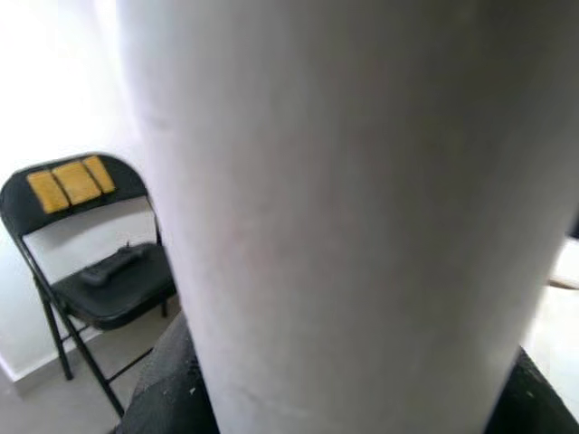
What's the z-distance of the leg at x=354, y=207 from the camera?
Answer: 48 millimeters.
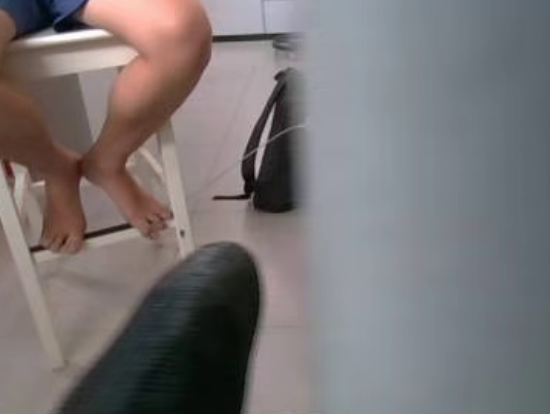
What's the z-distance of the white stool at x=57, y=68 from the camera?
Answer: 1083 millimeters.
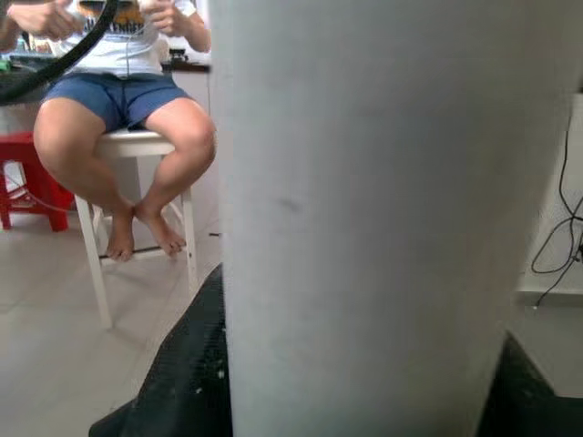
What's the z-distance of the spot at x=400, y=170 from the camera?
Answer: 48 millimeters.
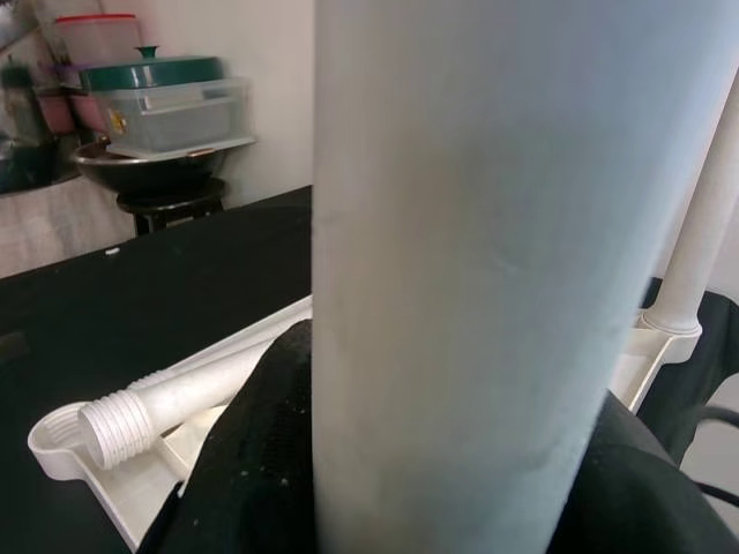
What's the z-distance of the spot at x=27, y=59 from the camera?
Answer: 1005 millimeters.
